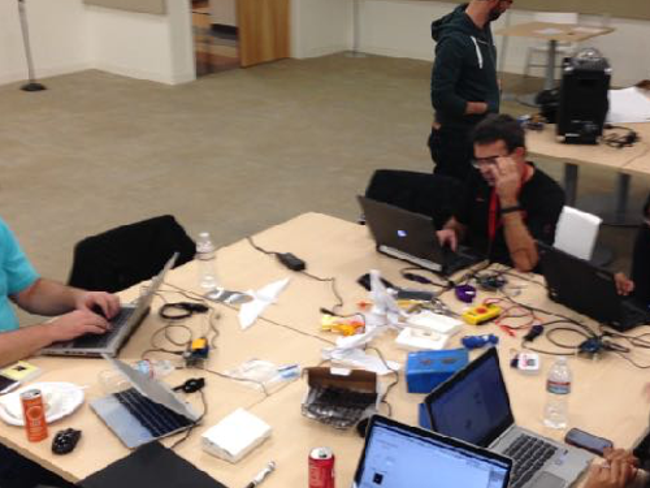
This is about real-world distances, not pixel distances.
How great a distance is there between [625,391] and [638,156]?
6.85ft

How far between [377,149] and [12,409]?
4.47 metres

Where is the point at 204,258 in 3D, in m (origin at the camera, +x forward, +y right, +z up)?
(2.81, -0.41, -0.05)

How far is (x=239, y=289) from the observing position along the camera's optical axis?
2.74 m

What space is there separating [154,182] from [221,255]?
2711 millimetres

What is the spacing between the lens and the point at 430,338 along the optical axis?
2372mm

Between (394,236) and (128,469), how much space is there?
4.38ft

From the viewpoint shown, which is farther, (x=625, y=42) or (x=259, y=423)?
(x=625, y=42)

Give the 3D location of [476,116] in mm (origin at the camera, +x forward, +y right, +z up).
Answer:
(3731, 693, 582)

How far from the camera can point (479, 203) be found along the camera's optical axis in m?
3.16

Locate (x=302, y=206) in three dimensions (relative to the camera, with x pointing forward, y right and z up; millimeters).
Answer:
(5162, -139, 234)

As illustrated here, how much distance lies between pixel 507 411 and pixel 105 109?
5.98m

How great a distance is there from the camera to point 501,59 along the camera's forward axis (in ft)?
28.3

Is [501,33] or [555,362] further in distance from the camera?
[501,33]

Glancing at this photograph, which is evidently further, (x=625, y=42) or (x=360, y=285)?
(x=625, y=42)

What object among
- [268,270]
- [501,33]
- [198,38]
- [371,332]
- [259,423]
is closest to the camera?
[259,423]

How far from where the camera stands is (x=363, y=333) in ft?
7.91

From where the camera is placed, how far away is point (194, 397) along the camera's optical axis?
2153 millimetres

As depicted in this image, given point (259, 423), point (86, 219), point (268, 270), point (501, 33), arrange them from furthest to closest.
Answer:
point (501, 33) > point (86, 219) > point (268, 270) > point (259, 423)

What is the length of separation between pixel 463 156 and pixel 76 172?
10.0 feet

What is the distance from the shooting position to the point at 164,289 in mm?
2765

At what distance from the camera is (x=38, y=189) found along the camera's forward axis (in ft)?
17.8

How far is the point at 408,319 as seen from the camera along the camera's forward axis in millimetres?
2495
